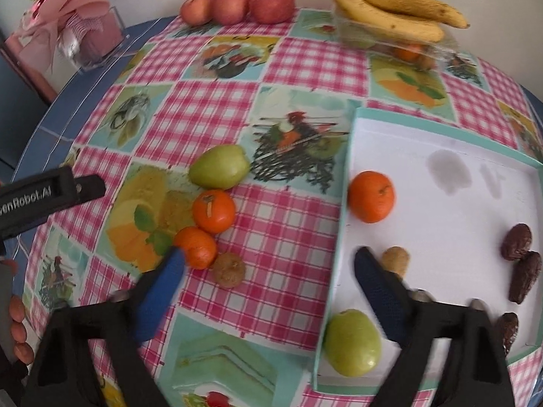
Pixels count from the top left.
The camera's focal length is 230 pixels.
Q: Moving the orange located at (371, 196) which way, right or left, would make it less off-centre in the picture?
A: left
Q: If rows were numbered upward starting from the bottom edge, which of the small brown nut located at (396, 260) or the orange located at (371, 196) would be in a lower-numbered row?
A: the small brown nut
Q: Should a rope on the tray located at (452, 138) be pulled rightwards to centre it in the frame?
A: no
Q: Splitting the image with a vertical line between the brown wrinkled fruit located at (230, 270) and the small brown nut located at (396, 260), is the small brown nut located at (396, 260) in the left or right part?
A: right
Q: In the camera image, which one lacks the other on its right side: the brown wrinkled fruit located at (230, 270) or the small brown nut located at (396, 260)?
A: the small brown nut
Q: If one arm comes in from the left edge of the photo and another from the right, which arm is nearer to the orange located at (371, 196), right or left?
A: right
